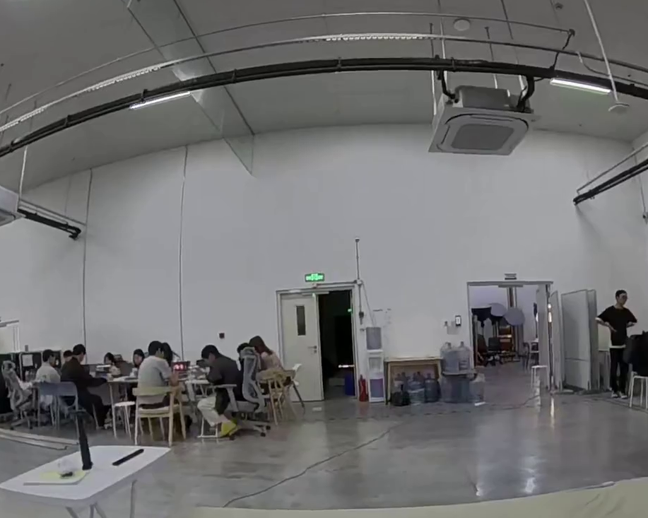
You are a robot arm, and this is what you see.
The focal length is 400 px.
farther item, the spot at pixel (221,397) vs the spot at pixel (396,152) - The spot at pixel (396,152).
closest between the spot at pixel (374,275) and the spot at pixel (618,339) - The spot at pixel (618,339).
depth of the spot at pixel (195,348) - 7.56 metres.
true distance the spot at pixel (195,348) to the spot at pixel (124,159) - 4.60 metres.
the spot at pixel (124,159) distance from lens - 8.52 metres.
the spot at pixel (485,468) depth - 2.87 metres.
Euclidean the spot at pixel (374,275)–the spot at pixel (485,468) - 4.79 metres.
